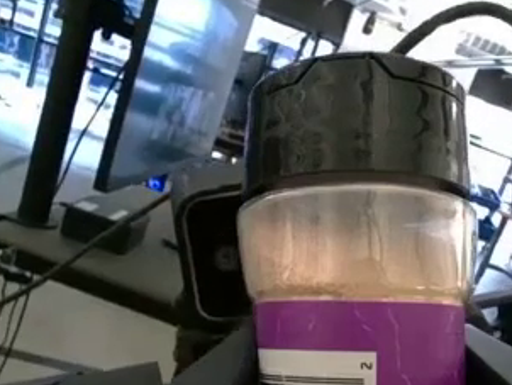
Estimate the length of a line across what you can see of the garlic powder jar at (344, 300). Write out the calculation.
Real size ≈ 3.7 cm
Endpoints: (251, 300), (468, 300)
Size in pixels = 468 - 251 = 217 px
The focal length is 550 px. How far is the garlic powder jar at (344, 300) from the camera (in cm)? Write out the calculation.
Depth = focal length · real size / size in pixels = 550 · 3.7 / 217 = 9.4 cm
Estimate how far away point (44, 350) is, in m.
2.321
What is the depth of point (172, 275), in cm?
88.7
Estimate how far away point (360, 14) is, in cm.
509.7
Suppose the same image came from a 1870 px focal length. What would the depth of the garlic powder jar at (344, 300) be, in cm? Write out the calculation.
Depth = focal length · real size / size in pixels = 1870 · 3.7 / 217 = 31.9 cm
